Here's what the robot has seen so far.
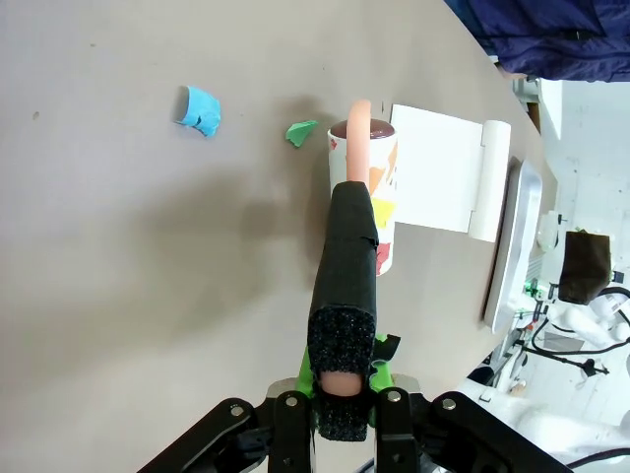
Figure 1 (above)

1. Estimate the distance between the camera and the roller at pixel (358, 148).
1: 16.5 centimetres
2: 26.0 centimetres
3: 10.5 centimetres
1
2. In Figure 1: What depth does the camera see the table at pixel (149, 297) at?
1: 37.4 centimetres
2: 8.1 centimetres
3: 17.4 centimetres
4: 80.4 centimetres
3
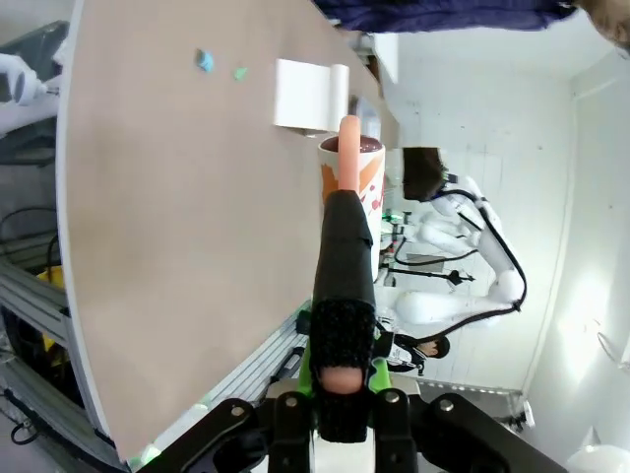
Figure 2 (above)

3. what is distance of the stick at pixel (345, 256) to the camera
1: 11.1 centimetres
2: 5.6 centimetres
1
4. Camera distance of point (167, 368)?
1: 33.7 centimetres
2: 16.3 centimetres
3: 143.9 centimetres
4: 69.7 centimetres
1
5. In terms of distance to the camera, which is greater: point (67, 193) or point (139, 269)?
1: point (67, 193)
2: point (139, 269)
2
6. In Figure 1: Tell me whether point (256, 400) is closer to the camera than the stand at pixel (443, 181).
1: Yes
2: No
1
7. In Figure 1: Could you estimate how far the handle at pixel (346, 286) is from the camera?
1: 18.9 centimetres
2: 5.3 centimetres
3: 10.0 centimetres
3
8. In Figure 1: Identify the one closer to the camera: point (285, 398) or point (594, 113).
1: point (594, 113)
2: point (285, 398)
2
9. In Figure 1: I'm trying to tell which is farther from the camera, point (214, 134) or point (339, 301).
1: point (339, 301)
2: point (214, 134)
2
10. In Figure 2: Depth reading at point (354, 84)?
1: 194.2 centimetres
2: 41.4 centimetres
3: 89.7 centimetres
3
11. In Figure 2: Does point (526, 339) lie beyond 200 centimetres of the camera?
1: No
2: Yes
2
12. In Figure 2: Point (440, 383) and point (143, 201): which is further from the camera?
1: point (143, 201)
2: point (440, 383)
2
